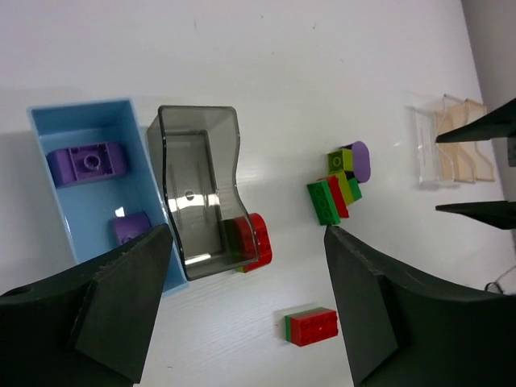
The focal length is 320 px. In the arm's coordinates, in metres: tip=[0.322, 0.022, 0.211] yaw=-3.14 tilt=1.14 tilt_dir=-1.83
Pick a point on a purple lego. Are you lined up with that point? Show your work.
Purple lego: pixel (93, 161)
Where the gripper would land if it went straight down: (153, 247)
Error right in the image ≈ -0.063 m
Error up in the image ≈ 0.076 m
Image right, in the arm's axes = (cos(yaw), sin(yaw)) = (cos(-3.14), sin(-3.14)) = (-1.000, -0.002)
Image up, in the arm's axes = (-sin(yaw), cos(yaw)) = (0.002, -1.000)
Move = error right × image right + error up × image up = -0.063 × (-1.000, -0.002) + 0.076 × (0.002, -1.000) = (0.063, -0.076) m
New position = tip + move = (0.322, 0.022) + (0.063, -0.076) = (0.385, -0.054) m
Length of the move = √(0.063² + (-0.076)²) = 0.099 m
Lined up (within 0.02 m)? 0.099 ≥ 0.02, so no
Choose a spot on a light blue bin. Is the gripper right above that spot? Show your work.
Light blue bin: pixel (89, 205)
Where the gripper would land if it went straight down: (153, 247)
Error right in the image ≈ -0.063 m
Error up in the image ≈ 0.038 m
Image right, in the arm's axes = (cos(yaw), sin(yaw)) = (cos(-3.14), sin(-3.14)) = (-1.000, -0.002)
Image up, in the arm's axes = (-sin(yaw), cos(yaw)) = (0.002, -1.000)
Move = error right × image right + error up × image up = -0.063 × (-1.000, -0.002) + 0.038 × (0.002, -1.000) = (0.063, -0.038) m
New position = tip + move = (0.322, 0.022) + (0.063, -0.038) = (0.385, -0.016) m
Length of the move = √(0.063² + (-0.038)²) = 0.074 m
Lined up (within 0.02 m)? 0.074 ≥ 0.02, so no
